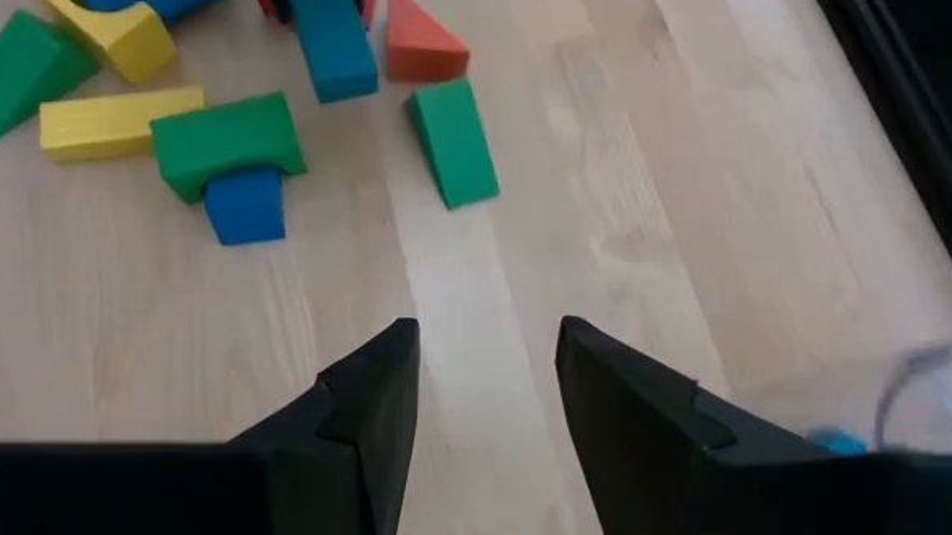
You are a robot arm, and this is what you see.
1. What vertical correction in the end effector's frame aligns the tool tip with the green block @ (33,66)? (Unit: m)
up: 0.050 m
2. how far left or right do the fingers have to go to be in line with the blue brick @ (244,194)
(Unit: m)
left: 0.100 m
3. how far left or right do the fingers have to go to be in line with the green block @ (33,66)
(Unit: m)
left: 0.203 m
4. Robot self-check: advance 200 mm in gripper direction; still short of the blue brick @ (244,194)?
nope
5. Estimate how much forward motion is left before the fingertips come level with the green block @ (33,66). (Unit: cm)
15.7 cm
